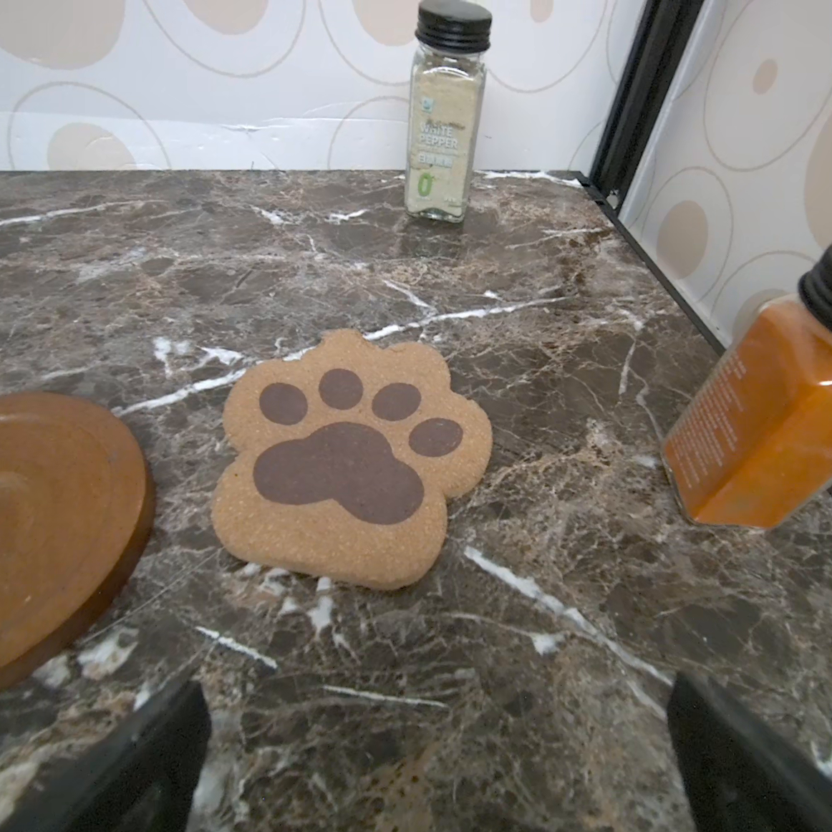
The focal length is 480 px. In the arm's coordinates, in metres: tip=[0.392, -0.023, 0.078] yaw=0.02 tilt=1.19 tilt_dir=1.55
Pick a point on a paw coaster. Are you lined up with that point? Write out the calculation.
Paw coaster: pixel (351, 457)
Spot straight below the gripper: (413, 763)
Gap right in the image ≈ -0.029 m
Gap up in the image ≈ 0.100 m
Image right, in the arm's axes = (cos(yaw), sin(yaw)) = (cos(0.02), sin(0.02)) = (1.000, 0.020)
Image up, in the arm's axes = (-sin(yaw), cos(yaw)) = (-0.020, 1.000)
Move = gap right × image right + gap up × image up = -0.029 × (1.000, 0.020) + 0.100 × (-0.020, 1.000) = (-0.031, 0.099) m
New position = tip + move = (0.392, -0.023) + (-0.031, 0.099) = (0.361, 0.076) m
Distance to move = √((-0.031)² + 0.099²) = 0.104 m
Lined up (within 0.02 m)? 0.104 ≥ 0.02, so no
